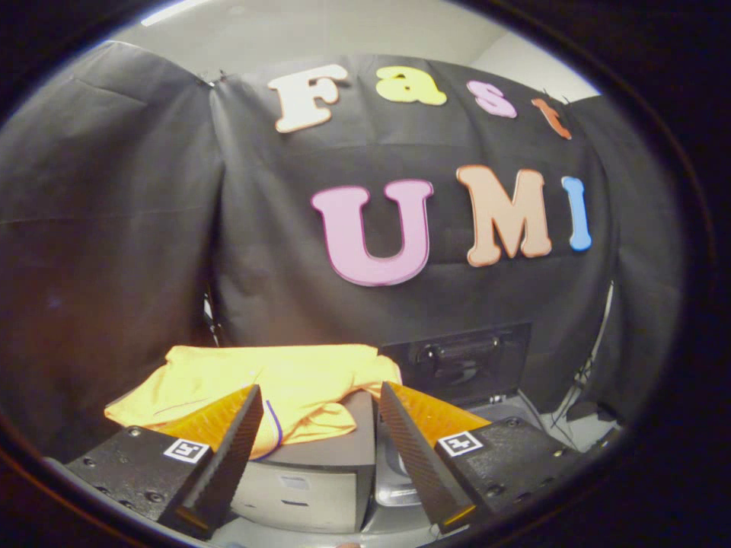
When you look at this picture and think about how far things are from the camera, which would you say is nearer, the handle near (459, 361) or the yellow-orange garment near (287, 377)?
the yellow-orange garment
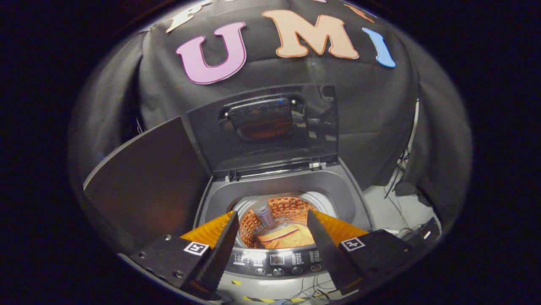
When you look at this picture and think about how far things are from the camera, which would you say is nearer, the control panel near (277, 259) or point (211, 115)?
the control panel near (277, 259)
